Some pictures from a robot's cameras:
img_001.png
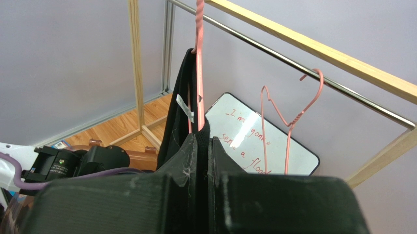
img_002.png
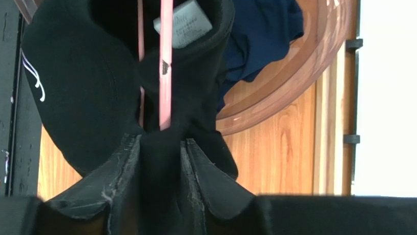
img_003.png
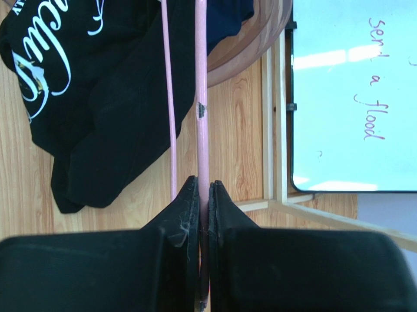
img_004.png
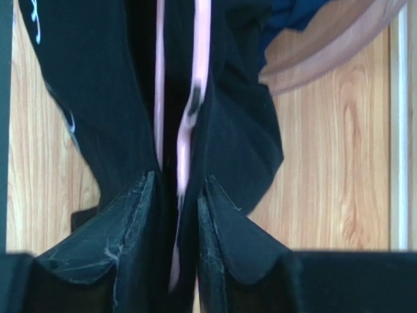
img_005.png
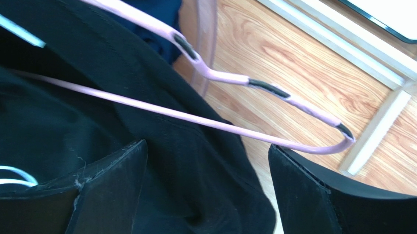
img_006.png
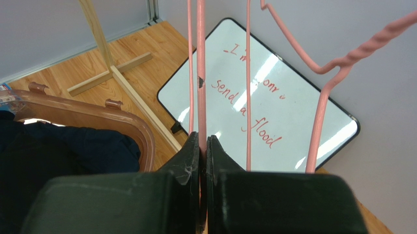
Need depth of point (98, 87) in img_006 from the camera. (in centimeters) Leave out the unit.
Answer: 63
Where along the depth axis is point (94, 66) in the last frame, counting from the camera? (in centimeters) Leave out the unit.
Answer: 67
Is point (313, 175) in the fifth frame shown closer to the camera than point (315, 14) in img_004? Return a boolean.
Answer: True
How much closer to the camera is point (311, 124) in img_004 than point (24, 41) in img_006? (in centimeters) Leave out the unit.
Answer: 12
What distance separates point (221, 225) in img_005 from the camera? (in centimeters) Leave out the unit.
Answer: 17
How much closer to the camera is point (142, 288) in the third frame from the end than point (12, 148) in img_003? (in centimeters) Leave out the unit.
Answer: 23
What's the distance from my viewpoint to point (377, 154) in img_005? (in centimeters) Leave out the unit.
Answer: 30
